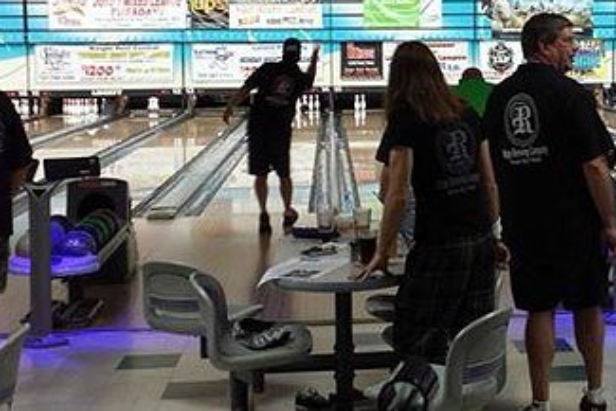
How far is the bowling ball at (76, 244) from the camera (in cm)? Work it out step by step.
Edges: (61, 243), (97, 243)
Real span ~ 18.9 cm
Span in the image = 97 - 61 = 36 px
Focal length ~ 1040 px
Distance = focal length * real span / span in the image = 1040 * 18.9 / 36 = 546.0 cm
